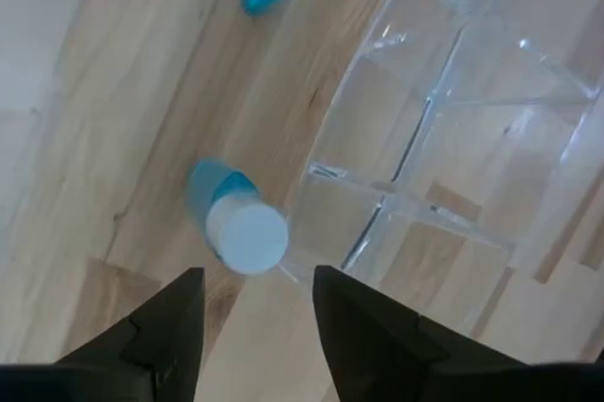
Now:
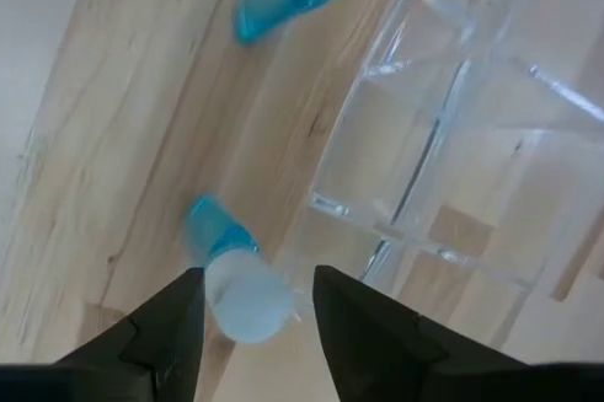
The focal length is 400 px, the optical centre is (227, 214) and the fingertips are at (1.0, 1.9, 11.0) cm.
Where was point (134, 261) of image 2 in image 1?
[139, 219]
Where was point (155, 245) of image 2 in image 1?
[159, 203]
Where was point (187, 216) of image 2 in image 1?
[190, 180]
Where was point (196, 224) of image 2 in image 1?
[198, 184]
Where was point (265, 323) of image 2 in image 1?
[268, 257]
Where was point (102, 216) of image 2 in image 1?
[110, 174]
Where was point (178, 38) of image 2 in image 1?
[191, 3]
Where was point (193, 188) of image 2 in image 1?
[197, 153]
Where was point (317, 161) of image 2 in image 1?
[316, 134]
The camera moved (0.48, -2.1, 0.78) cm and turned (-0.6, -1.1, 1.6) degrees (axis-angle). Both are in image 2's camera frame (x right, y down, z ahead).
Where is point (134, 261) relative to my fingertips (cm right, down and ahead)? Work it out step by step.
In image 1: (139, 219)
Lens distortion: small
With the camera's turn undone = (139, 219) rotated by (0.6, 1.1, -1.6) degrees = (147, 217)
Disparity in y = 217 - 261 = -44 px
Pixels from centre = 217 - 214 = 3 px
Depth = (focal length × move down - pixels from centre × move ahead) / disparity = (400 × (-2.1) - 3 × 0.78) / (-44) = (-840 - 2.34) / (-44) = -842.34 / (-44) = 19.1 cm
Right of the camera = (x - centre x) × depth / focal length = (134 - 227) × 19.1 / 400 = -4.4 cm
Down from the camera = (y - centre y) × depth / focal length = (261 - 214) × 19.1 / 400 = 2.2 cm
From the fingertips = (right, down, depth) - fingertips = (-4.4, 2.2, 19.1) - (1.0, 1.9, 11.0) = (-5.4, 0.3, 8.1) cm
Between the fingers? no
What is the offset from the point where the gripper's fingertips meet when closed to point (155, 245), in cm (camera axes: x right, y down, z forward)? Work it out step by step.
In image 1: (159, 203)
Lens distortion: small
With the camera's turn undone = (159, 203) rotated by (0.6, 1.1, -1.6) degrees = (167, 201)
Disparity in y = 201 - 245 = -44 px
Pixels from centre = 201 - 214 = -13 px
Depth = (focal length × move down - pixels from centre × move ahead) / disparity = (400 × (-2.1) - (-13) × 0.78) / (-44) = (-840 - (-10.14)) / (-44) = -829.86 / (-44) = 18.9 cm
Right of the camera = (x - centre x) × depth / focal length = (155 - 227) × 18.9 / 400 = -3.4 cm
Down from the camera = (y - centre y) × depth / focal length = (245 - 214) × 18.9 / 400 = 1.5 cm
From the fingertips = (right, down, depth) - fingertips = (-3.4, 1.5, 18.9) - (1.0, 1.9, 11.0) = (-4.4, -0.4, 7.9) cm
Between the fingers? no
